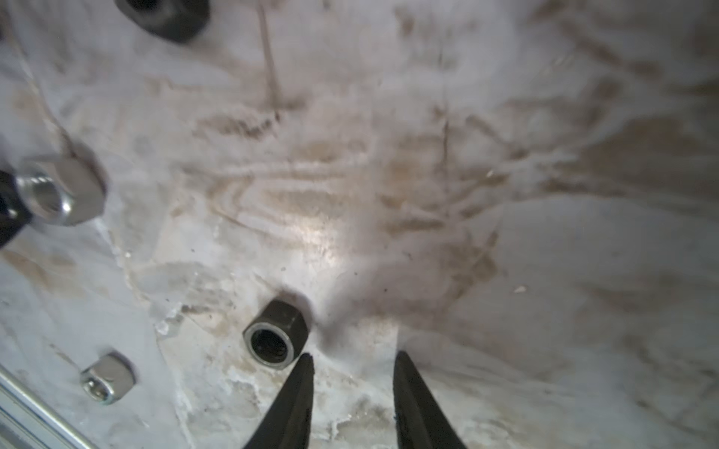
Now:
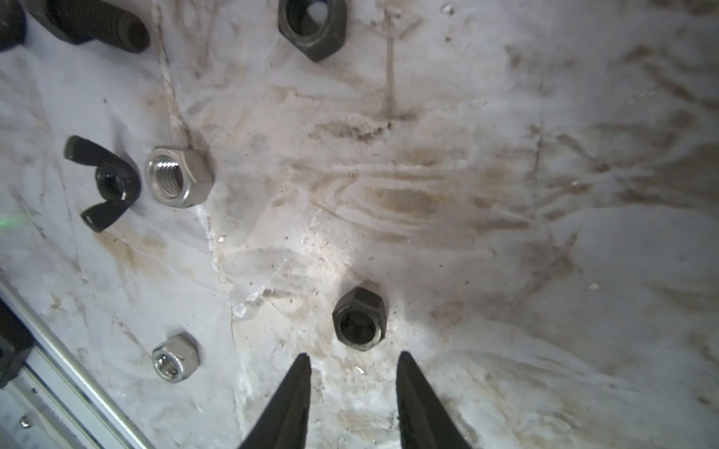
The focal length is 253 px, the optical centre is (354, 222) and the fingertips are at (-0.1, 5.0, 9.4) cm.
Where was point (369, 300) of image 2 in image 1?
[280, 316]
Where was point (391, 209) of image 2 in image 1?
[295, 214]
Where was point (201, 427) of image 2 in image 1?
[151, 442]
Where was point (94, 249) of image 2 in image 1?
[6, 271]
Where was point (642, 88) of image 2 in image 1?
[559, 51]
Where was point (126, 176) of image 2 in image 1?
[11, 191]
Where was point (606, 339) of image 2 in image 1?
[537, 345]
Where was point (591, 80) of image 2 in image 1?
[498, 45]
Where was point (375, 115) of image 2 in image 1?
[260, 105]
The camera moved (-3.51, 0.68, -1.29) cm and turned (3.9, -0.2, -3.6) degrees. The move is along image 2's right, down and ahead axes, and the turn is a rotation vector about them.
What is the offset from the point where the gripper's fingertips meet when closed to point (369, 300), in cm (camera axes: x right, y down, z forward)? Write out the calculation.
In image 1: (280, 316)
Lens distortion: small
With the camera's turn undone = (280, 316) rotated by (-3.9, 0.2, 3.6) degrees = (272, 331)
Shift in x = 272 - 369 = -97 px
Pixels from centre = 272 - 354 = -82 px
Depth = (focal length * move right - pixels from centre * move ahead) / shift = (253 * (-3.51) - (-82) * (-1.29)) / (-97) = (-888.03 - 105.78) / (-97) = -993.81 / (-97) = 10.2 cm
Right of the camera = (x - centre x) * depth / focal length = (369 - 354) * 10.2 / 253 = 0.6 cm
Down from the camera = (y - centre y) * depth / focal length = (300 - 222) * 10.2 / 253 = 3.1 cm
From the fingertips = (right, down, depth) - fingertips = (0.6, 3.1, 10.2) - (-0.1, 5.0, 9.4) = (0.7, -1.9, 0.8) cm
Between the fingers? no
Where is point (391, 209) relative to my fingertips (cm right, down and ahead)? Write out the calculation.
In image 1: (295, 214)
Lens distortion: small
With the camera's turn undone = (295, 214) rotated by (-3.9, 0.2, 3.6) degrees = (296, 228)
Shift in x = 296 - 391 = -95 px
Pixels from centre = 296 - 354 = -58 px
Depth = (focal length * move right - pixels from centre * move ahead) / shift = (253 * (-3.51) - (-58) * (-1.29)) / (-95) = (-888.03 - 74.82) / (-95) = -962.85 / (-95) = 10.1 cm
Right of the camera = (x - centre x) * depth / focal length = (391 - 354) * 10.1 / 253 = 1.5 cm
Down from the camera = (y - centre y) * depth / focal length = (209 - 222) * 10.1 / 253 = -0.5 cm
From the fingertips = (right, down, depth) - fingertips = (1.5, -0.5, 10.1) - (-0.1, 5.0, 9.4) = (1.6, -5.5, 0.7) cm
Between the fingers? no
